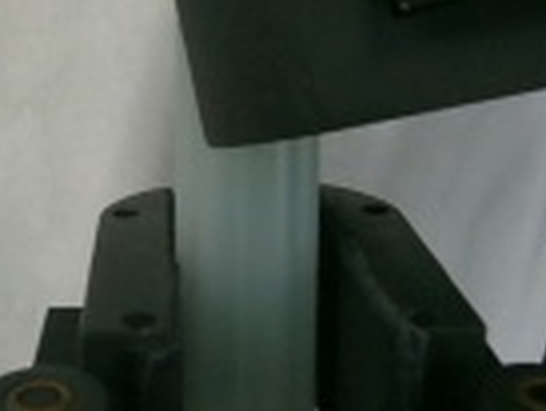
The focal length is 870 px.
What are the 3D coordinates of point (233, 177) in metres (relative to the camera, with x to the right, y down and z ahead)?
(-0.004, -0.003, 0.086)

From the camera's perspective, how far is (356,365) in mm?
86

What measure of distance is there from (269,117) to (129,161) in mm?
85

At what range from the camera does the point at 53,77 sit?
0.483 ft

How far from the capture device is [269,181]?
0.283ft

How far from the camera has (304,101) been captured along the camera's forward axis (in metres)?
0.069

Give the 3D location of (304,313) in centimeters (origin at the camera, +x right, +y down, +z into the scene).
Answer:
(0.3, 1.1, 9.0)

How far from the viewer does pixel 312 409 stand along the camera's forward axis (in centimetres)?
9.2

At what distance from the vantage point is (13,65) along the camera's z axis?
5.69 inches

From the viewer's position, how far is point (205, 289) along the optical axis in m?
0.088

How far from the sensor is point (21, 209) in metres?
0.145

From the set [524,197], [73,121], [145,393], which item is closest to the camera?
[145,393]

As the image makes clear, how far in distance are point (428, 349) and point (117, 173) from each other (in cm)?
8.8

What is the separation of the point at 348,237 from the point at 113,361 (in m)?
0.030

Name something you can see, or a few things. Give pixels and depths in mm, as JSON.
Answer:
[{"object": "cloudy white barrel", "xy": [245, 381], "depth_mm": 88}]

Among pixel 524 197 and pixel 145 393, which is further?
pixel 524 197

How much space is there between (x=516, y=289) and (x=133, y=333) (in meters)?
0.125
